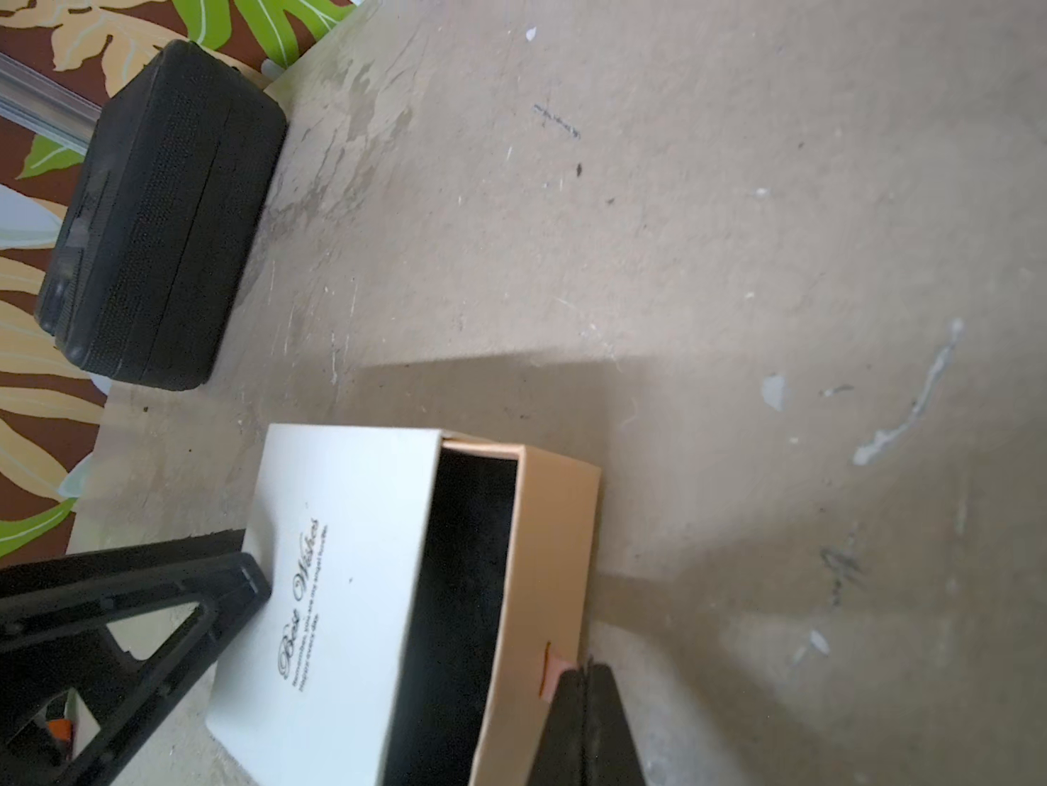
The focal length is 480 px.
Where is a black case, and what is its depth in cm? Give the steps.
Position in the image: (159, 225)
Opposite edges: (109, 377), (215, 59)
Size in the image = √((215 − 109)² + (377 − 59)²) = 335 px
Real size ≈ 18.3 cm
Depth = focal length × real size ÷ size in the image = 480 × 18.3 ÷ 335 = 26.2 cm
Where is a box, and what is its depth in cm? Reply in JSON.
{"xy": [419, 536], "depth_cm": 10.9}
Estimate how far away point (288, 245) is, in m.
0.276
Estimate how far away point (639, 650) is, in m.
0.112
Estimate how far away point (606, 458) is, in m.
0.127
